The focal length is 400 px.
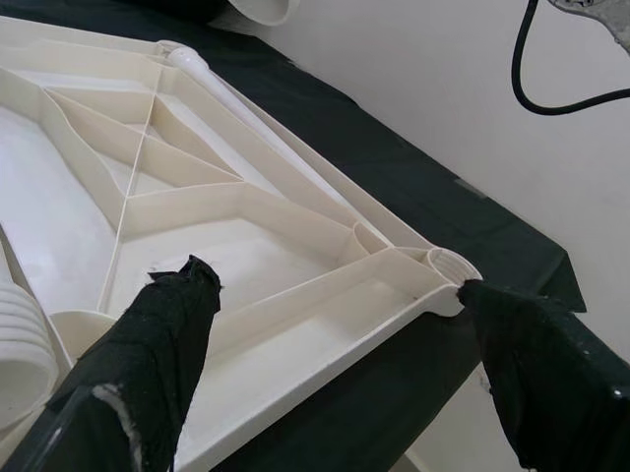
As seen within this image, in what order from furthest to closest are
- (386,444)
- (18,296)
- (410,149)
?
(410,149), (386,444), (18,296)

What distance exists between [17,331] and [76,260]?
0.336ft

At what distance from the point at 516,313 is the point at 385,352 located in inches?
8.47

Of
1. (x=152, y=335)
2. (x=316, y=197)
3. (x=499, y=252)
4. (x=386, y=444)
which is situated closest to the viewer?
(x=152, y=335)

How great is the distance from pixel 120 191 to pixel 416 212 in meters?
0.361

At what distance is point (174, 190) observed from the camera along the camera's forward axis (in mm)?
284

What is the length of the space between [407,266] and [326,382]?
126 millimetres

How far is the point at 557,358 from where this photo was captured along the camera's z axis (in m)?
0.070

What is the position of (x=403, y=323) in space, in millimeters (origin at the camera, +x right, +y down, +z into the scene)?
(63, 63, 300)

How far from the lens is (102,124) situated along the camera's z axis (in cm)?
31.5

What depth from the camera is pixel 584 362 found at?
66 mm

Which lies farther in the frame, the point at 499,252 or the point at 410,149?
the point at 410,149

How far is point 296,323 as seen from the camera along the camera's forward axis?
276mm

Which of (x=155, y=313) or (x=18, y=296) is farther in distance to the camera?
(x=18, y=296)

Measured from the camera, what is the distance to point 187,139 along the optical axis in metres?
0.375

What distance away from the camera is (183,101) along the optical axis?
1.489ft

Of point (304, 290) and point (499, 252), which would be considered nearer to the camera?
point (304, 290)

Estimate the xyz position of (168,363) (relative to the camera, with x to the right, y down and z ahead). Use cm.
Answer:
(-2.6, 2.2, 7.0)

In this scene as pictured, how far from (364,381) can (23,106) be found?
0.330 meters

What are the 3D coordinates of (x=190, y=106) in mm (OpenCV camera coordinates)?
(-143, -147, 449)

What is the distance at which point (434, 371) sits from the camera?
0.288m

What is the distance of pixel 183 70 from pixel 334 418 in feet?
1.362

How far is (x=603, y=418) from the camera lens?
0.060m
